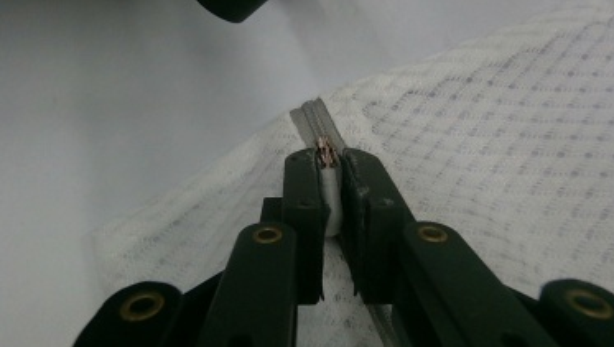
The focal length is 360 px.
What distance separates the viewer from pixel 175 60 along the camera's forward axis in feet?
0.477

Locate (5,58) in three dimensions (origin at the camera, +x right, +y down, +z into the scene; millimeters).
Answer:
(-130, -50, 154)

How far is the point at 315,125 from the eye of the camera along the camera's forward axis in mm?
109

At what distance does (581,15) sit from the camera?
0.130 meters

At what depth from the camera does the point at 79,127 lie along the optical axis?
0.450 ft

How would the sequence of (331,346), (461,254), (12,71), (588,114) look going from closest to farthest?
(461,254), (331,346), (588,114), (12,71)

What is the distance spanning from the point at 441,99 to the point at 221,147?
0.079m

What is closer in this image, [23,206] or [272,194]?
[272,194]

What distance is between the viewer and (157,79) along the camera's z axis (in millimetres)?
142

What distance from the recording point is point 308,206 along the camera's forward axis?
0.250 feet

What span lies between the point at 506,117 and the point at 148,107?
129mm

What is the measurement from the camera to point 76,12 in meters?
0.161

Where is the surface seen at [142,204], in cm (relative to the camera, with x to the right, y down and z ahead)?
(-5.6, 1.1, 12.2)

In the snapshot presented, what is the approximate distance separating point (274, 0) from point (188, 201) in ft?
0.308

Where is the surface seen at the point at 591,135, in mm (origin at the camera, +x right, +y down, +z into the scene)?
(90, -12, 112)

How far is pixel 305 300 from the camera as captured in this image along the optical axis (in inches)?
2.97

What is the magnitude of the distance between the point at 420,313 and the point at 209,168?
3.34 inches

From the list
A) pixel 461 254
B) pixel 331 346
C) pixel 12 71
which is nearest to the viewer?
pixel 461 254

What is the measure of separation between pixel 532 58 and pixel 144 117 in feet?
0.474

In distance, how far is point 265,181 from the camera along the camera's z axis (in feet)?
0.358

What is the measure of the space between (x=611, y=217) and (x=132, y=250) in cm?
14.5

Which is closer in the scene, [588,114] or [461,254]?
[461,254]

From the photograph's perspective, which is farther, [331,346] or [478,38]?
[478,38]
